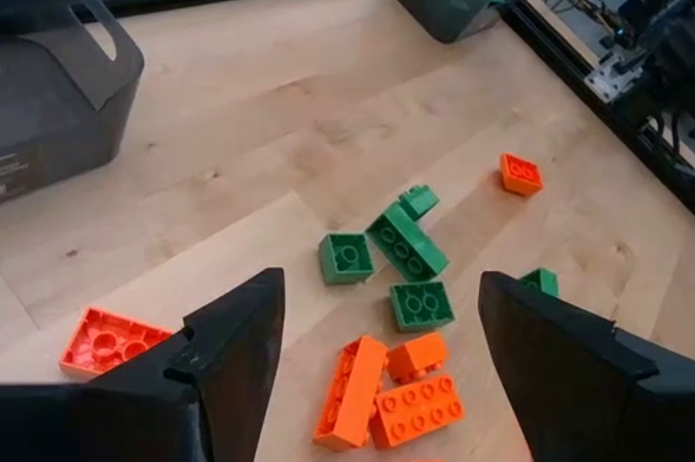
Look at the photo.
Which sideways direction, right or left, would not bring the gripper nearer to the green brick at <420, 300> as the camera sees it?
left
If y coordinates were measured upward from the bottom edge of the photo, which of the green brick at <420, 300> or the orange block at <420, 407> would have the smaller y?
the orange block
